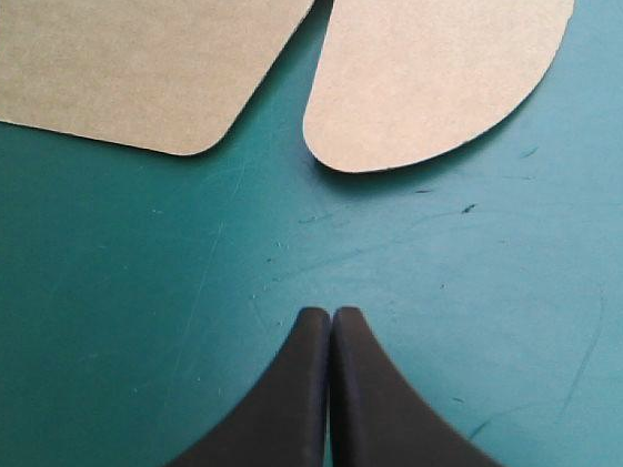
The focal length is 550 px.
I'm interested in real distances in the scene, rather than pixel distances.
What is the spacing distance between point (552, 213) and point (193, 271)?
139 mm

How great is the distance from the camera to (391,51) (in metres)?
0.226

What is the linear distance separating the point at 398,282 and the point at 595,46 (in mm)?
126

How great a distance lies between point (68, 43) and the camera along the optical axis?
254 millimetres

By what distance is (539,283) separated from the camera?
198 mm

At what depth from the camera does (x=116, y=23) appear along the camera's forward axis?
0.253 metres

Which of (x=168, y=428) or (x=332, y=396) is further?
(x=168, y=428)

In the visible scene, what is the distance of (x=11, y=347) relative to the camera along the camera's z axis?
0.222m

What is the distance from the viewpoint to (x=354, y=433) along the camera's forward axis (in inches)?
2.96

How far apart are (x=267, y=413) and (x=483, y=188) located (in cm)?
15.6

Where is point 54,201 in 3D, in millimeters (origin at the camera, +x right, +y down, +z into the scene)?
(-109, -14, 236)

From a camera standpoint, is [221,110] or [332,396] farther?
[221,110]

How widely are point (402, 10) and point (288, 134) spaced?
0.239ft

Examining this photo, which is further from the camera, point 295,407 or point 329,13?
point 329,13

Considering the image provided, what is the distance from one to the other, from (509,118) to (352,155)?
2.54 inches

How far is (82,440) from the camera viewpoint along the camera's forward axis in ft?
0.684

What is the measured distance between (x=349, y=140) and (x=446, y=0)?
0.076 metres

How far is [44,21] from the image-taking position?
25.9cm

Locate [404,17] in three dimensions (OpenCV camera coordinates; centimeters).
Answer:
(4.0, -9.2, 22.9)

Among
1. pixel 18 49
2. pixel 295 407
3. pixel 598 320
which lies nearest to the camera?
pixel 295 407

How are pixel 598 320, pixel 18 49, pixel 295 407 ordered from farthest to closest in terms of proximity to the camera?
pixel 18 49, pixel 598 320, pixel 295 407

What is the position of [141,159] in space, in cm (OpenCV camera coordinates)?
(-7.3, -3.2, 23.6)

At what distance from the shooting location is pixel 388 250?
0.210m
